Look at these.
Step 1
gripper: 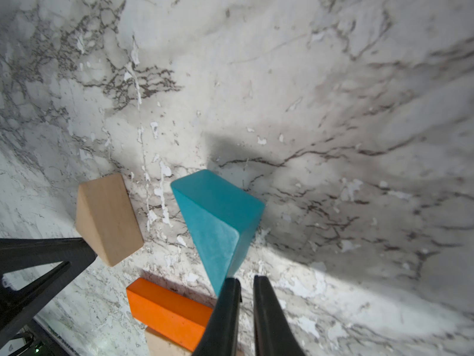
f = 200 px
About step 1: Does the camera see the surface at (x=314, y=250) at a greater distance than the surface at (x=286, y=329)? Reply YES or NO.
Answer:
YES.
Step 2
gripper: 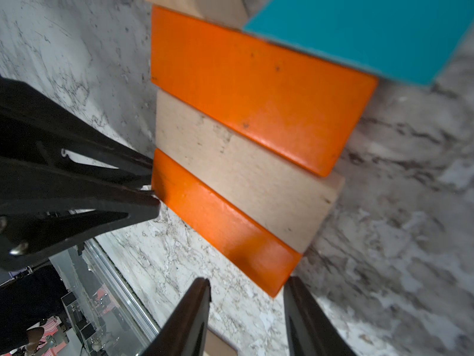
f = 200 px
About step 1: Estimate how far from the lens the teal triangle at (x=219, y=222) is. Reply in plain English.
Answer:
The teal triangle at (x=219, y=222) sits about 8.3 centimeters away.
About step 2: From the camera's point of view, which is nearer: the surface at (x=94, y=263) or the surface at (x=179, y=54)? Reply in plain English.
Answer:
The surface at (x=179, y=54), it seems.
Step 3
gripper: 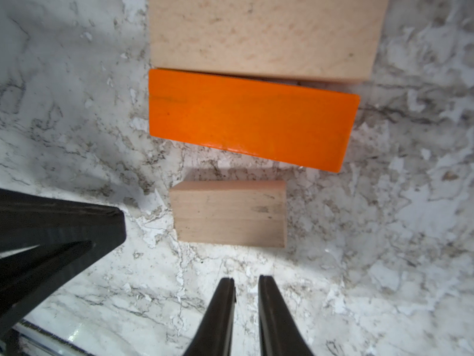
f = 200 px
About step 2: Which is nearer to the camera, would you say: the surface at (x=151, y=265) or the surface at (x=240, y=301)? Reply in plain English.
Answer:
It looks like the surface at (x=240, y=301) is nearer.
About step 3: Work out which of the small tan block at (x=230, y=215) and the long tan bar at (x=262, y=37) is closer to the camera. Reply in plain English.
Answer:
Going with the long tan bar.
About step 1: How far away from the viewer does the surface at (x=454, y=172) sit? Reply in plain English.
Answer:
About 6.8 centimeters from the camera.
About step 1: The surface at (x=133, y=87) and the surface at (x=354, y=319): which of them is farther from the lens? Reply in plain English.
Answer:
The surface at (x=133, y=87) is further.
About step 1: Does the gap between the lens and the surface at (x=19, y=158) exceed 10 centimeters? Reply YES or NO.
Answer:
YES.
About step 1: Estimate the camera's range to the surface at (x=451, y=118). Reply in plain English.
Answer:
Its depth is about 6.5 centimeters.
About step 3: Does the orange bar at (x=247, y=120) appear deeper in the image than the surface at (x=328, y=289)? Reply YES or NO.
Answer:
NO.
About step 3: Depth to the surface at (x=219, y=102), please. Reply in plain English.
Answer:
Close to 8.5 centimeters.
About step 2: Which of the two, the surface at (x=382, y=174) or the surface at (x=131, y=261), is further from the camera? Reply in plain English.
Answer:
The surface at (x=131, y=261) is the farther one.
